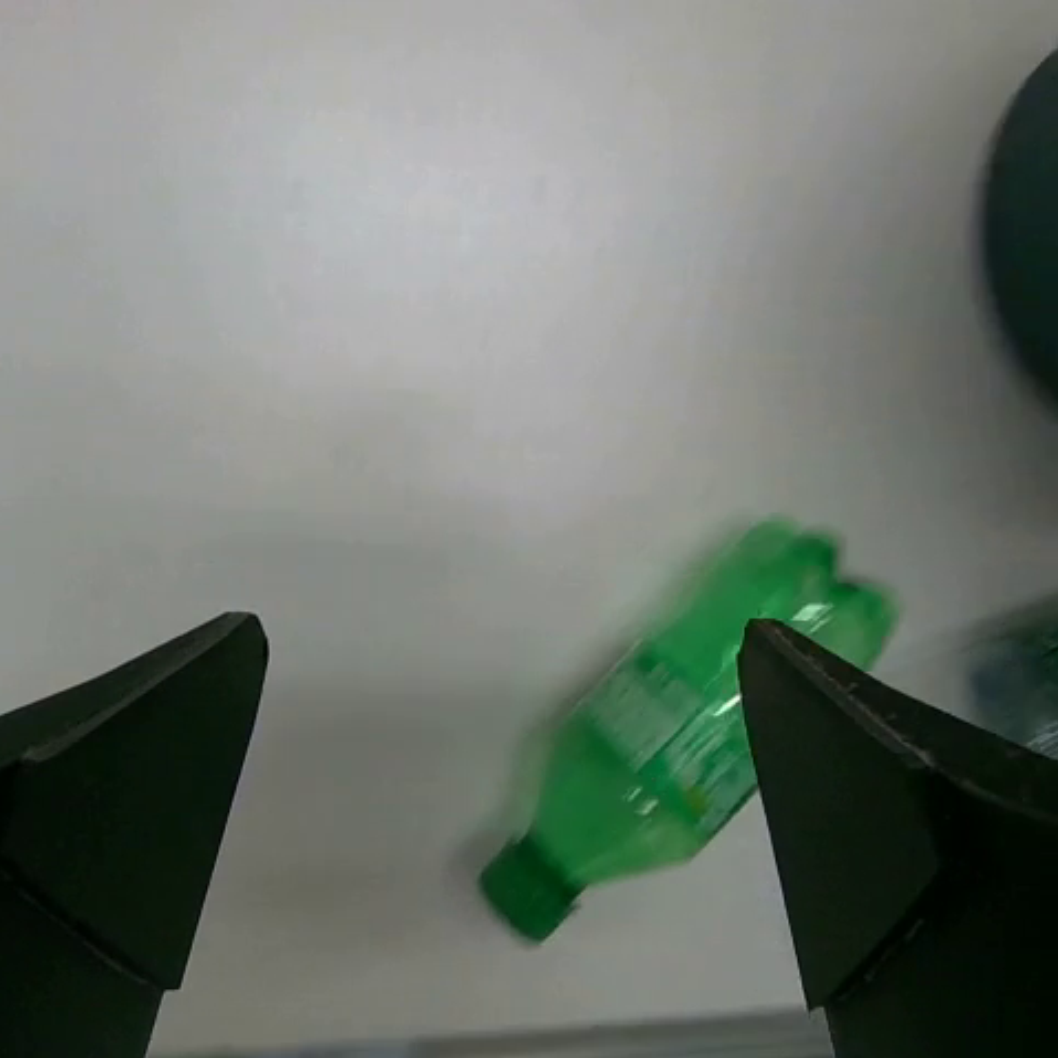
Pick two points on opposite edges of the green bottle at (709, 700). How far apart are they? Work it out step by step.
Physical size ≈ 15.2 cm
Edge pixels: (506, 917), (836, 566)
Size in the image = sqrt((836 - 506)^2 + (917 - 566)^2) = 482 px
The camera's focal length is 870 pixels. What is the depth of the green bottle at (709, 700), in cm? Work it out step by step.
Depth = focal length * physical size / size in the image = 870 * 15.2 / 482 = 27.4 cm
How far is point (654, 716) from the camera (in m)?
0.263
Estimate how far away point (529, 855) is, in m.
0.279
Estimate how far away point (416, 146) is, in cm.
28.1
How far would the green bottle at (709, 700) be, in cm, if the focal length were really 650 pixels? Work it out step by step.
Depth = focal length * physical size / size in the image = 650 * 15.2 / 482 = 20.5 cm
